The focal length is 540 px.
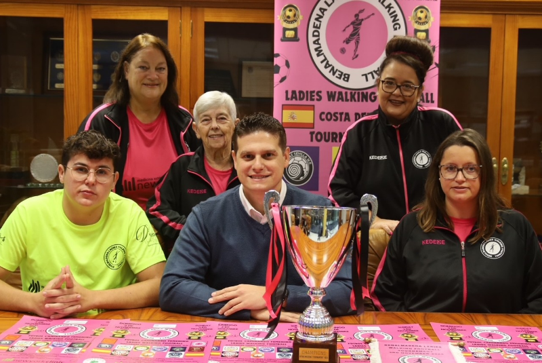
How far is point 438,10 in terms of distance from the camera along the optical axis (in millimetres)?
3072

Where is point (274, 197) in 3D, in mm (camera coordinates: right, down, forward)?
(9, 38, 1271)

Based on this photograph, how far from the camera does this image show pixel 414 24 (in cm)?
308

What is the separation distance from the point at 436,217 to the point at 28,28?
2725 mm

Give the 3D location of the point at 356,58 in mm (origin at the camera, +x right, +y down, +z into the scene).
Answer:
(489, -706, 3127)

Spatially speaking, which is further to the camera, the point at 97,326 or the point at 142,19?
the point at 142,19

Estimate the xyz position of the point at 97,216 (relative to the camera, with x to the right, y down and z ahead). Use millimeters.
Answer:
(-609, 124, 1912)

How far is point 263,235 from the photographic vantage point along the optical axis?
5.85 feet

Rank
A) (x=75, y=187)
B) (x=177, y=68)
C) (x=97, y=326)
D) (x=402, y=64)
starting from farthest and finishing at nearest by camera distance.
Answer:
(x=177, y=68) → (x=402, y=64) → (x=75, y=187) → (x=97, y=326)

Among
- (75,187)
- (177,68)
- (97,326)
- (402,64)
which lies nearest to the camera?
(97,326)

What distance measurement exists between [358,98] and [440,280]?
1511 mm

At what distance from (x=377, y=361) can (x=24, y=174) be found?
298cm

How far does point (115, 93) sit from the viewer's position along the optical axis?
9.11 feet

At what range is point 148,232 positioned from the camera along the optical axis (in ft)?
6.30

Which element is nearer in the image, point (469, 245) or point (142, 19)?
point (469, 245)

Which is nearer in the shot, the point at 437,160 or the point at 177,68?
the point at 437,160

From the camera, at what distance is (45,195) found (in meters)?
1.93

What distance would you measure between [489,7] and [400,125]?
1.26 metres

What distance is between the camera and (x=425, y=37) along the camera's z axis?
3074mm

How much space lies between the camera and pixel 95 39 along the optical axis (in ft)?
10.9

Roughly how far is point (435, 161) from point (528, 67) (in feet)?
5.79

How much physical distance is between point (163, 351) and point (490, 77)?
2.87m

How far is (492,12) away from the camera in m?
3.29
